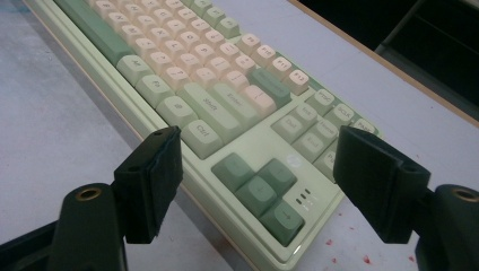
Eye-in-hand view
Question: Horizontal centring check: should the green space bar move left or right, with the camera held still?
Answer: right

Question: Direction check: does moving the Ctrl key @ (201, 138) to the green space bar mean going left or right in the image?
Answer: left

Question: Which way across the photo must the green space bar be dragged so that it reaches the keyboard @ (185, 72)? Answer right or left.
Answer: right

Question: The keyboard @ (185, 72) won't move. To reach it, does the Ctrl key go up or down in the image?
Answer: up

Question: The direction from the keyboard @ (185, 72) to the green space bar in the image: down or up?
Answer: up

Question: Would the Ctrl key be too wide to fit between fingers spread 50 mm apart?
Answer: nope

